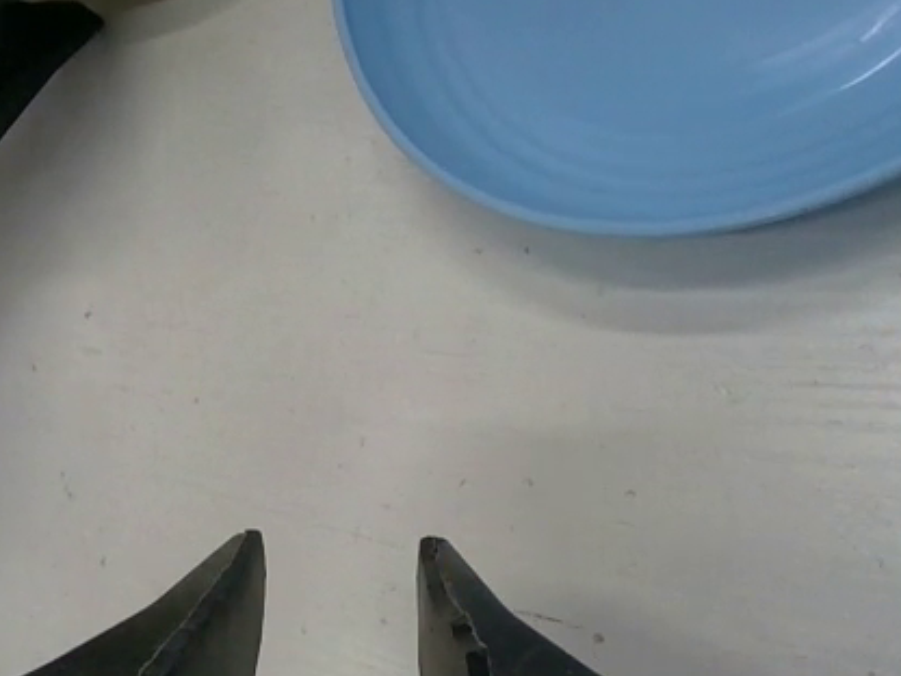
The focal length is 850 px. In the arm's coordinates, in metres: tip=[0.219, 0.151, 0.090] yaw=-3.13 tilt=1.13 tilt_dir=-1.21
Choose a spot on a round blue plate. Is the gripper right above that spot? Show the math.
Round blue plate: pixel (598, 79)
Going straight down, the gripper lands at: (526, 559)
Offset right in the image ≈ 0.025 m
Offset up in the image ≈ 0.115 m
Image right, in the arm's axes = (cos(yaw), sin(yaw)) = (cos(-3.13), sin(-3.13)) = (-1.000, -0.012)
Image up, in the arm's axes = (-sin(yaw), cos(yaw)) = (0.012, -1.000)
Move = offset right · image right + offset up · image up = 0.025 · (-1.000, -0.012) + 0.115 · (0.012, -1.000) = (-0.024, -0.115) m
New position = tip + move = (0.219, 0.151) + (-0.024, -0.115) = (0.195, 0.036) m
Length of the move = √((-0.024)² + (-0.115)²) = 0.117 m
Lined up (within 0.02 m)? 0.117 ≥ 0.02, so no
